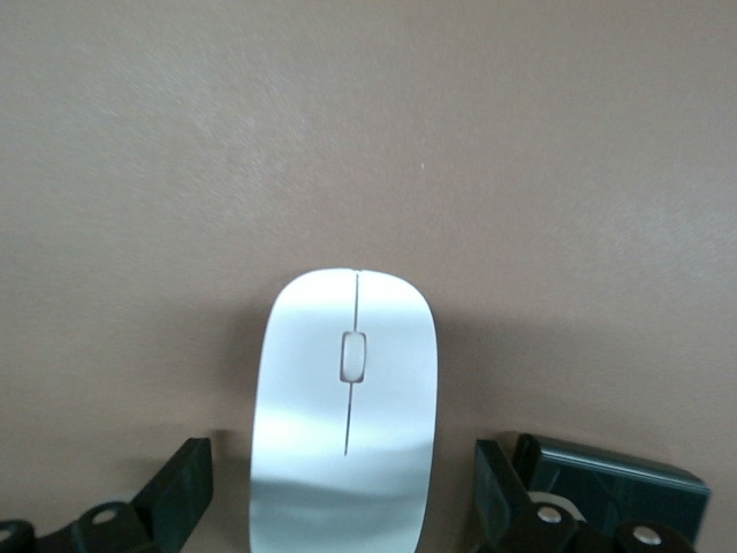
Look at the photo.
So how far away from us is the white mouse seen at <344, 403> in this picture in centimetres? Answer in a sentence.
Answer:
The white mouse seen at <344, 403> sits 15 cm from the camera.
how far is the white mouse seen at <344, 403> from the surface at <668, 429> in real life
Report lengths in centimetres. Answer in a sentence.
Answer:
The actual distance between the surface at <668, 429> and the white mouse seen at <344, 403> is close to 13 cm.
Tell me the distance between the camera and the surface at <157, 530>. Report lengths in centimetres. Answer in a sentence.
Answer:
Looking through the camera, the surface at <157, 530> is about 11 cm away.
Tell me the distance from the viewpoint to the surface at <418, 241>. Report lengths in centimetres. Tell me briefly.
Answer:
The surface at <418, 241> is at a depth of 16 cm.
